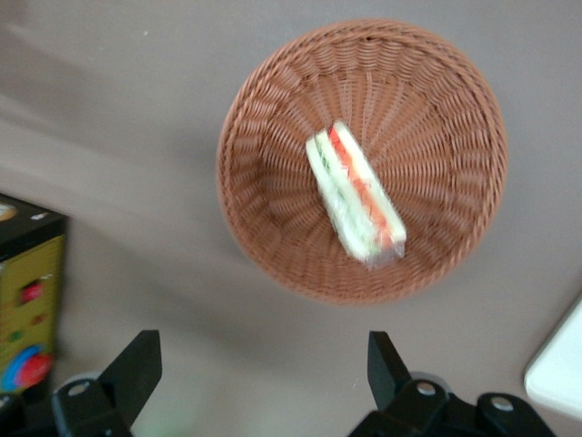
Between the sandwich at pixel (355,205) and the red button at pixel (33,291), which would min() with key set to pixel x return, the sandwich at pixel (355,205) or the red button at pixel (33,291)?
the red button
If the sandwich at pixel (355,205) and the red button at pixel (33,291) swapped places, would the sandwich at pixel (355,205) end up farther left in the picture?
yes
